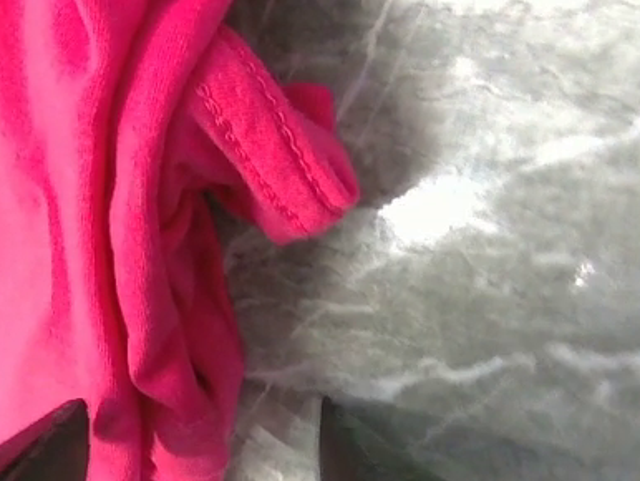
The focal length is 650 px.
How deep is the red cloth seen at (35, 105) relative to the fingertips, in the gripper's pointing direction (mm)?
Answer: 35
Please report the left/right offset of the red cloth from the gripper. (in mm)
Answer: 32 to the left
